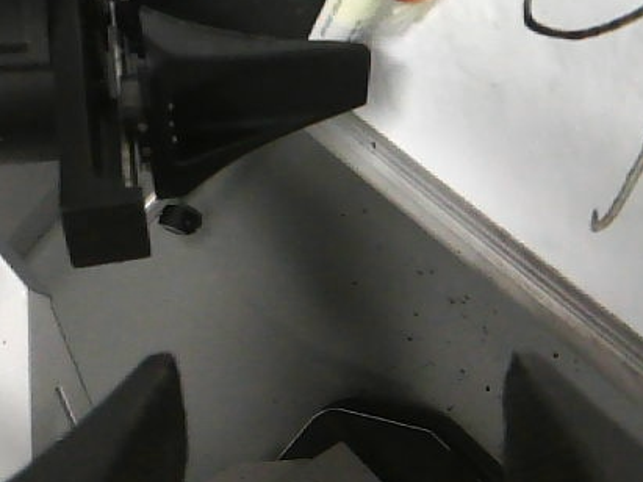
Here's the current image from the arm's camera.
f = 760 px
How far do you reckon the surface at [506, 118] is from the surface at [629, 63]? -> approximately 4 centimeters
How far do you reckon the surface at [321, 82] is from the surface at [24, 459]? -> approximately 22 centimeters
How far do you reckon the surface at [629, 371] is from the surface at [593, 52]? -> approximately 10 centimeters
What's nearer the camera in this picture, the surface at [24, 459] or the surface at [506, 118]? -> the surface at [506, 118]
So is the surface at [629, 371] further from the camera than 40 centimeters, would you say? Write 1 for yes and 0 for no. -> 0
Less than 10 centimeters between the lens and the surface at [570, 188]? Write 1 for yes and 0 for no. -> 0
